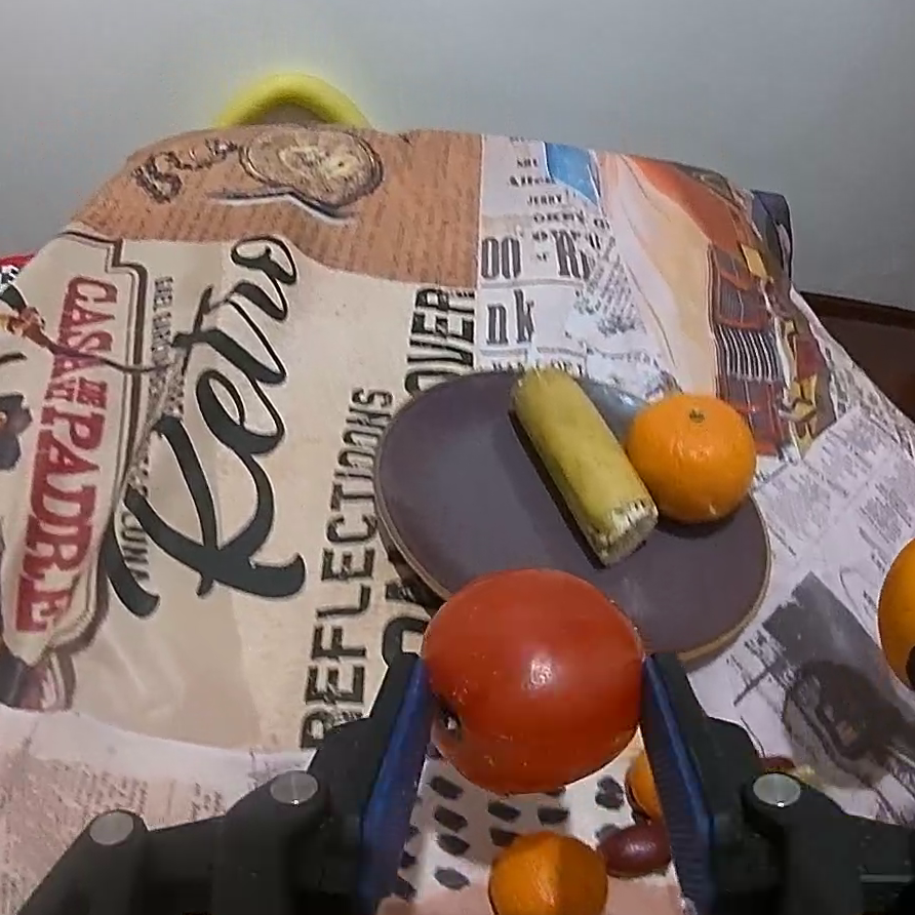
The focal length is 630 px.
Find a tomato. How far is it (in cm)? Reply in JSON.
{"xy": [528, 654], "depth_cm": 10.5}
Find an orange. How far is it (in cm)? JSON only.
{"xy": [688, 446], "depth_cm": 29.0}
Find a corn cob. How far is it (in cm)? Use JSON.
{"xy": [608, 502], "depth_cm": 27.5}
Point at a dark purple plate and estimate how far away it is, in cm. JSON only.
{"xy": [466, 502], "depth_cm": 29.0}
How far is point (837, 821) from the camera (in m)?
0.068
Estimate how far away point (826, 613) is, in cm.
29.7
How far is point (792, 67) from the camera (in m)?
1.154
